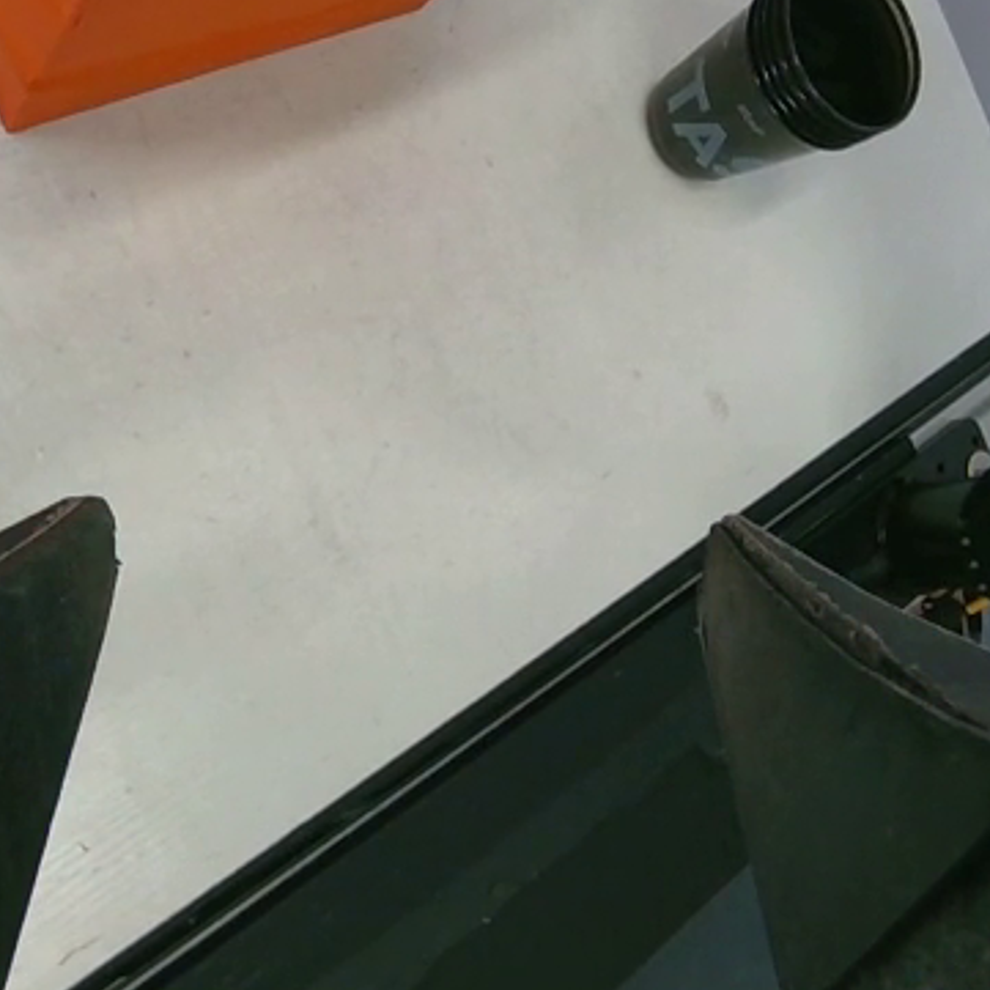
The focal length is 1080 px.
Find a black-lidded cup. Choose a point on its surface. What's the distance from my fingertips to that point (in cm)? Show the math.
Where the fingertips would meet: pixel (402, 531), depth: about 14.9 cm
Black-lidded cup: pixel (769, 91), depth: about 49.6 cm
Ahead = object depth - fingertip depth = 49.6 - 14.9 = 34.7 cm
Right of the fingertips: about 15.7 cm
Down from the fingertips: about -16.3 cm
Total distance = sqrt(ahead^2 + right^2 + down^2) = sqrt(34.7^2 + 15.7^2 + (-16.3)^2) = 41.4 cm
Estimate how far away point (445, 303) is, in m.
0.51
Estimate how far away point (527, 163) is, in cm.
54.2
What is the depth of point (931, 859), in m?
0.08
